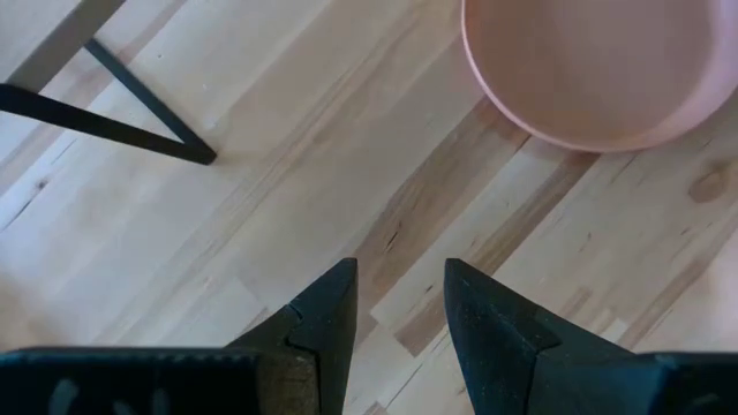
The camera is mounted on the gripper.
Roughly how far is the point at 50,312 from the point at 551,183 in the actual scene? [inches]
approx 14.9in
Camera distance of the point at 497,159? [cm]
The point at 497,159 sits about 26.2cm away.
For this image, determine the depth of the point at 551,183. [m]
The point at 551,183 sits about 0.258m away.
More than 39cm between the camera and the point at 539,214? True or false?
False.
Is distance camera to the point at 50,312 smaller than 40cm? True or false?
True.
